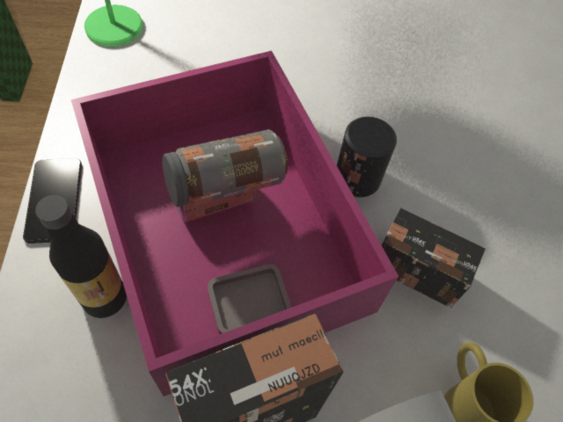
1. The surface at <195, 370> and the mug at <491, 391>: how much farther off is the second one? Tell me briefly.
By about 19.7 centimetres.
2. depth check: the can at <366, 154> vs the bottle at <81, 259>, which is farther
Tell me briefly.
Probably the can.
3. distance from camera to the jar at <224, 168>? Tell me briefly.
Around 66.6 centimetres.
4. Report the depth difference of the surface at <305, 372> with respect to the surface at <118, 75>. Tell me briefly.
About -46.0 centimetres.
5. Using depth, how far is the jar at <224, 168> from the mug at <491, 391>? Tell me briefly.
Approximately 43.1 centimetres.
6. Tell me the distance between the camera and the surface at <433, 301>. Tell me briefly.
I'd say 74.8 centimetres.
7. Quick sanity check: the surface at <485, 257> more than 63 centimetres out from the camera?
yes
